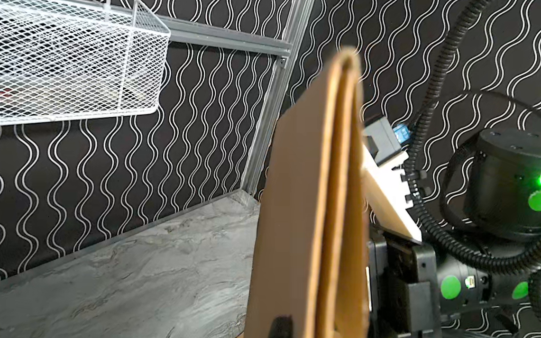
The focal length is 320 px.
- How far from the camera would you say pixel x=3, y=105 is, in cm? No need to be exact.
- 32 centimetres
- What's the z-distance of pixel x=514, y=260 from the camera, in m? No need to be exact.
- 0.20 metres
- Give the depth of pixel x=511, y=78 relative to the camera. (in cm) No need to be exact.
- 54 centimetres
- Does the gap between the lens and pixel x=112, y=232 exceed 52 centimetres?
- yes
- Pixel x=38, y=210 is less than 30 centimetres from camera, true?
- no
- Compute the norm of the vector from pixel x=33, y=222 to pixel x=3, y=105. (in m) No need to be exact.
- 0.29 metres
